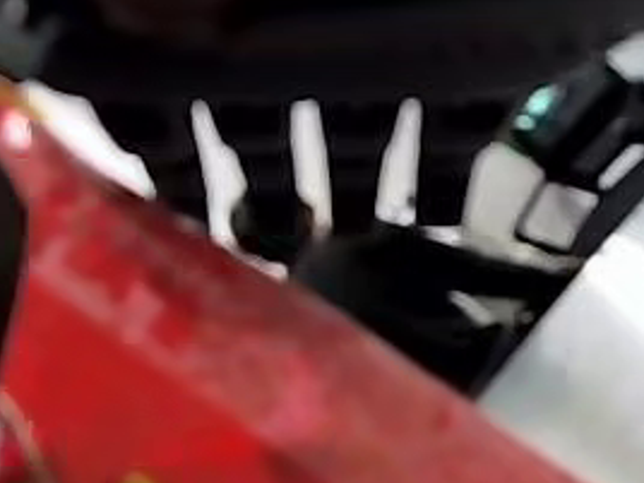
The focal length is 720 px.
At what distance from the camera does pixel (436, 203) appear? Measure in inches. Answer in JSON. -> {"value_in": 6.1}
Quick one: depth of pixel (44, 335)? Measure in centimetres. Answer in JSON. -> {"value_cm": 9.6}
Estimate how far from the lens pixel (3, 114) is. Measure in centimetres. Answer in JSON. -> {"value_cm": 11.3}
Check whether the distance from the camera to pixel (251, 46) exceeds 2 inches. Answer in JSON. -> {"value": true}
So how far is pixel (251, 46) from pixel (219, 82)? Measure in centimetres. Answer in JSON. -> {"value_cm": 0.8}
